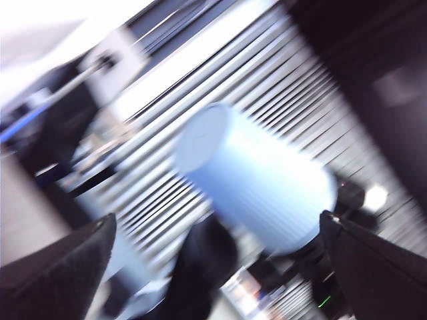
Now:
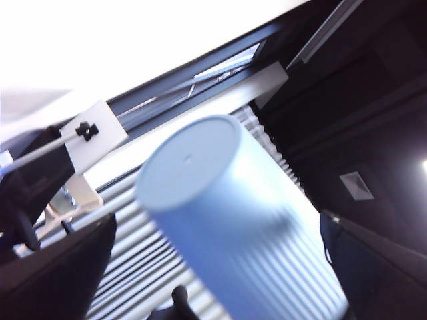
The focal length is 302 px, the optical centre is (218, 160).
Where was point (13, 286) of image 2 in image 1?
on the gripper
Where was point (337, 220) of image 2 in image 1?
on the gripper
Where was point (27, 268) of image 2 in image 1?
on the gripper
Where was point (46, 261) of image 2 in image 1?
on the gripper
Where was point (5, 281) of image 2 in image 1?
on the gripper
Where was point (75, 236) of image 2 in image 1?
on the gripper
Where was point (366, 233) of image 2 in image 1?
on the gripper
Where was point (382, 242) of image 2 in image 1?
on the gripper
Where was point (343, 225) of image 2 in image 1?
on the gripper
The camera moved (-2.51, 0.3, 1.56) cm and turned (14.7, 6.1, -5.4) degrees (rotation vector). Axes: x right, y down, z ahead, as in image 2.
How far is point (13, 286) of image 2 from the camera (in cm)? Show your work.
In image 1: it moves with the camera, so can't triangulate
Estimated depth ≈ 7.5 cm
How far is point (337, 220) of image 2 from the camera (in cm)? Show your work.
In image 1: it moves with the camera, so can't triangulate
Estimated depth ≈ 11.7 cm
